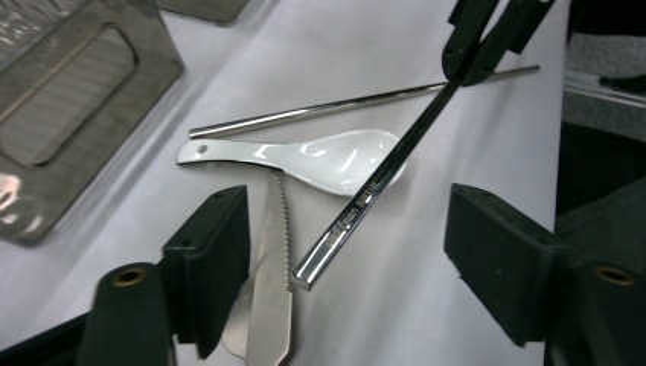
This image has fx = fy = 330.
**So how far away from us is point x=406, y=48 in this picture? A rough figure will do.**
25 centimeters

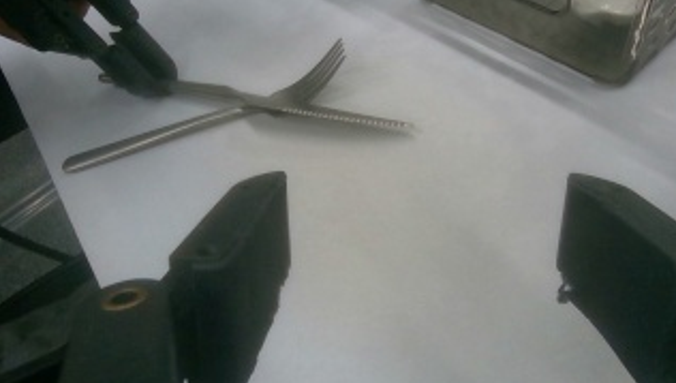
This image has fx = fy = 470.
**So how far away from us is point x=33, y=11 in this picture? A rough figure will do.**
26 centimeters

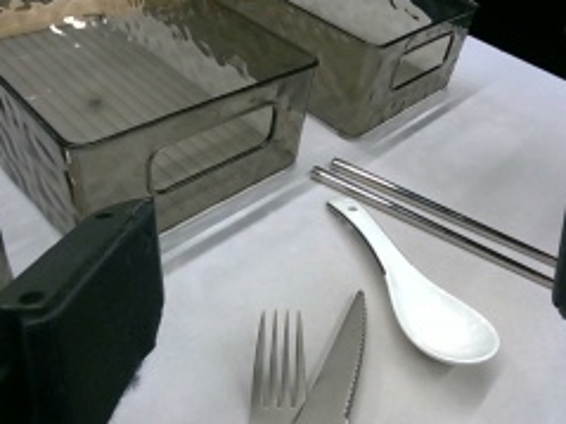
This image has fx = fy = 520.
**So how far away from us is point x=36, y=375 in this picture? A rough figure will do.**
6 centimeters

